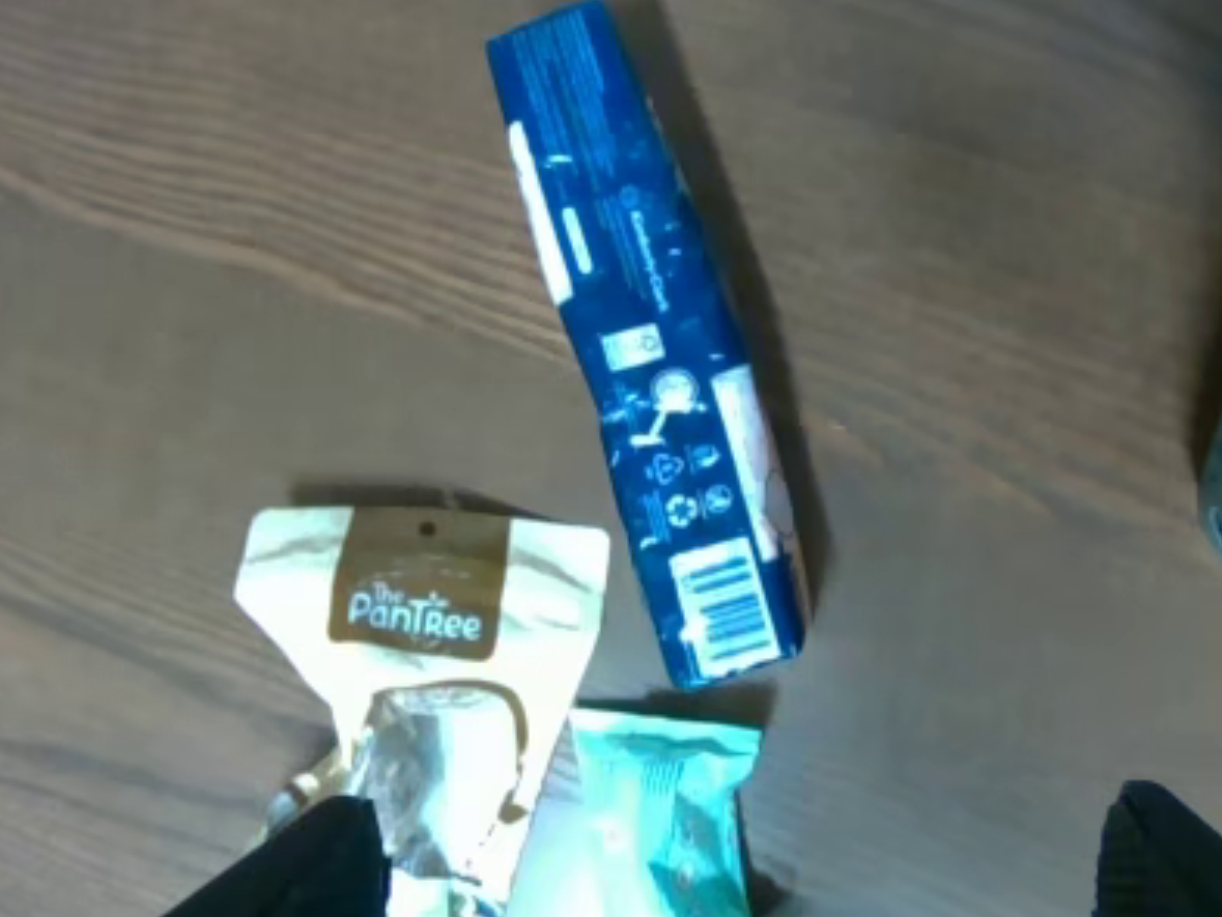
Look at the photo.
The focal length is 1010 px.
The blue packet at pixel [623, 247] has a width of 6.1 centimetres.
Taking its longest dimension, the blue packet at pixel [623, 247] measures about 26.3 centimetres.
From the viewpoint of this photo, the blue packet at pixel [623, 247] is 39.0 centimetres away.
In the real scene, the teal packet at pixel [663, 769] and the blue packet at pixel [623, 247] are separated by 20.6 centimetres, point to point.
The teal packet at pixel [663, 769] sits 40.5 centimetres from the camera.
